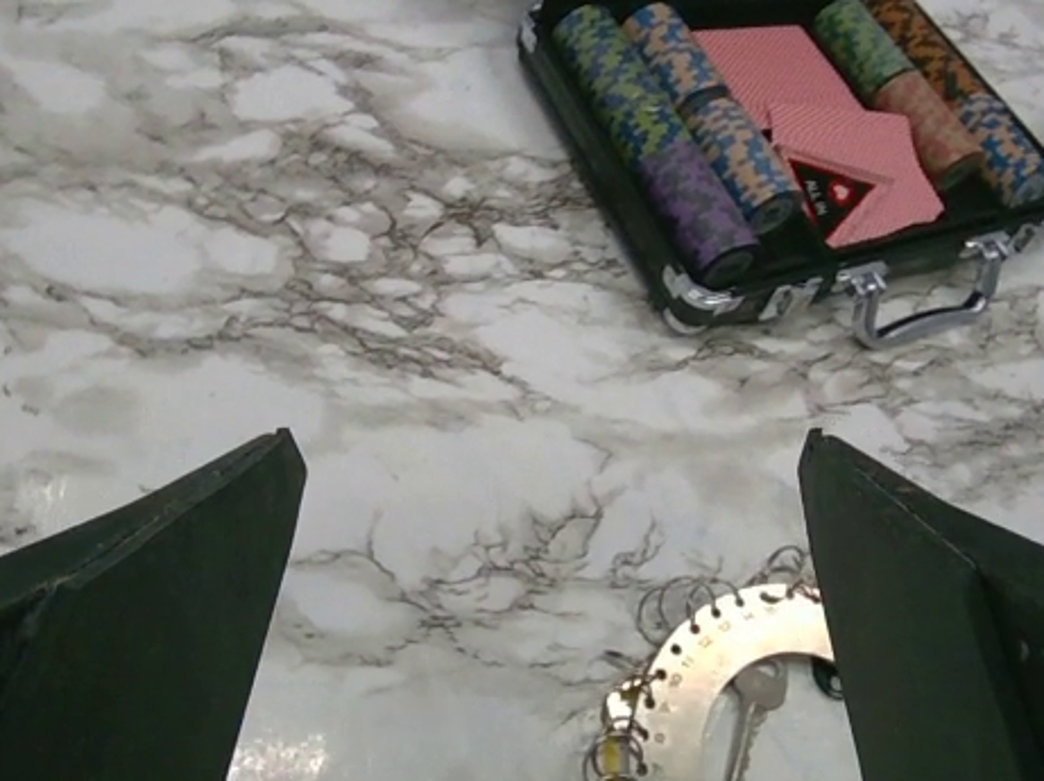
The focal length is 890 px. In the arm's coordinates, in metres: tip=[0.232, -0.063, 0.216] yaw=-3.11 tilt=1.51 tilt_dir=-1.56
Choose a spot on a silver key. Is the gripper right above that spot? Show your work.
Silver key: pixel (757, 684)
Where the gripper would land: (407, 728)
Gap right in the image ~ 0.134 m
Gap up in the image ~ 0.023 m
Image right, in the arm's axes = (cos(yaw), sin(yaw)) = (cos(-3.11), sin(-3.11)) = (-1.000, -0.032)
Image up, in the arm's axes = (-sin(yaw), cos(yaw)) = (0.032, -1.000)
Move = gap right * image right + gap up * image up = 0.134 * (-1.000, -0.032) + 0.023 * (0.032, -1.000) = (-0.133, -0.027) m
Goal = tip + move = (0.232, -0.063) + (-0.133, -0.027) = (0.099, -0.090) m
Length of the move = sqrt((-0.133)**2 + (-0.027)**2) = 0.136 m
Lined up (within 0.02 m)? 0.136 >= 0.02, so no
